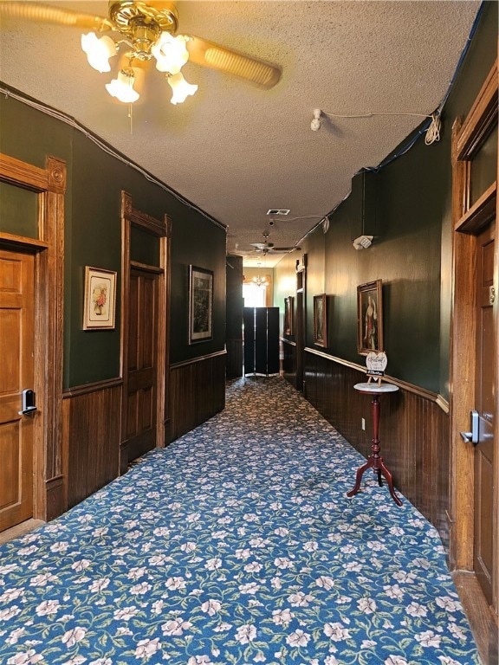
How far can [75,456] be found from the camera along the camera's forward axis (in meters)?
3.37

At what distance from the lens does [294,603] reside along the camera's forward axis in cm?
219

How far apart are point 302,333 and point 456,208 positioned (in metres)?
6.33

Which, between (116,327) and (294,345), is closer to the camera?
(116,327)

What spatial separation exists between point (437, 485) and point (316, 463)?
1.63 metres

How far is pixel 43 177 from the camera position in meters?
3.04

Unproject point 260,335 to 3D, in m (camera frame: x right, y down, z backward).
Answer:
(0.31, 0.09, -11.67)

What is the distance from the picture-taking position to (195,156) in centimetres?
404

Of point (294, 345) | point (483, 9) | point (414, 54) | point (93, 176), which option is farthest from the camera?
point (294, 345)

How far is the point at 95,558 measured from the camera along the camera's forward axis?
262 cm

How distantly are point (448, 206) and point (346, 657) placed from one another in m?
2.67

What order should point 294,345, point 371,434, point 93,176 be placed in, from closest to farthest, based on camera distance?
point 93,176, point 371,434, point 294,345

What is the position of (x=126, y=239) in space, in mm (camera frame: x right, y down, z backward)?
(-1226, -932, -4059)

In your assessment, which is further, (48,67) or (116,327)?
(116,327)

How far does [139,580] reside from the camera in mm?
2389

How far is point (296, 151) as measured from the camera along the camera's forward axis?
390 centimetres

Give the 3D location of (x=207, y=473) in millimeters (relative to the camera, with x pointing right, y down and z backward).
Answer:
(-430, 1442, -4156)

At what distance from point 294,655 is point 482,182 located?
8.17ft

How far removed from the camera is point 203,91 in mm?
2869

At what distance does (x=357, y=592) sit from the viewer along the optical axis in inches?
90.0

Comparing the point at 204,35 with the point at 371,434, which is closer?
the point at 204,35

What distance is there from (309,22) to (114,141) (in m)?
2.15

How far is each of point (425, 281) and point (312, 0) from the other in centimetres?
206
